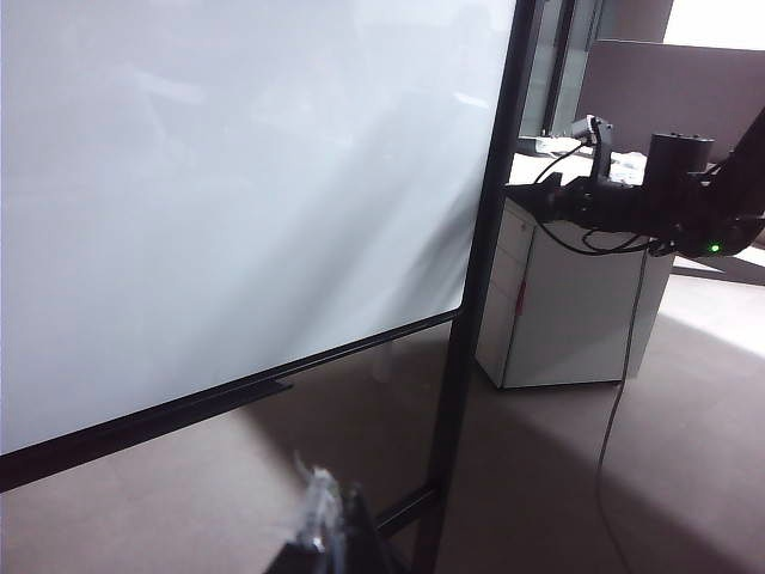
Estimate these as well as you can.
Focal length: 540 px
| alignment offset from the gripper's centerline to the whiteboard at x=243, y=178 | left 0.13 m / down 0.07 m |
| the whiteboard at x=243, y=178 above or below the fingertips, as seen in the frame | above |
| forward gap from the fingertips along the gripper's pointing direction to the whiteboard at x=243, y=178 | 0.40 m |
